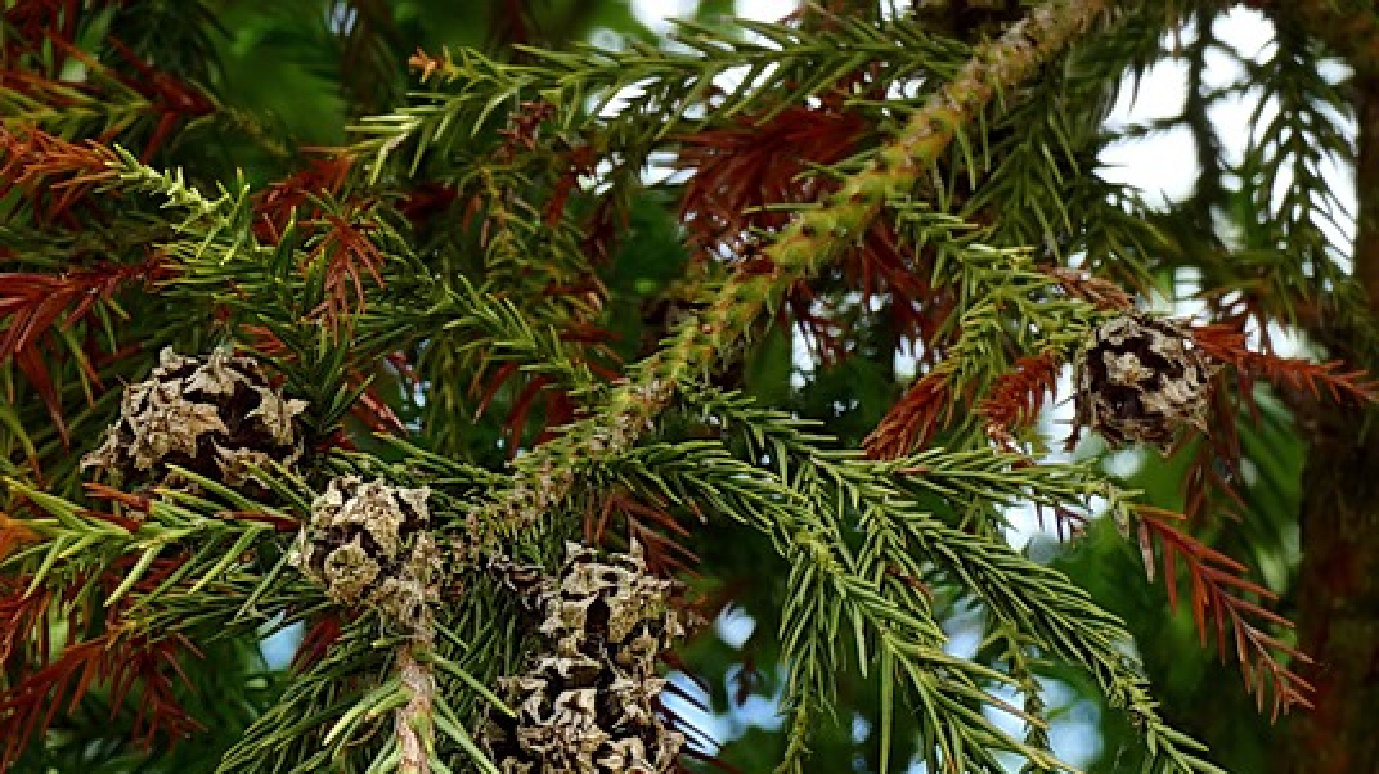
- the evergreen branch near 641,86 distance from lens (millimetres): 408
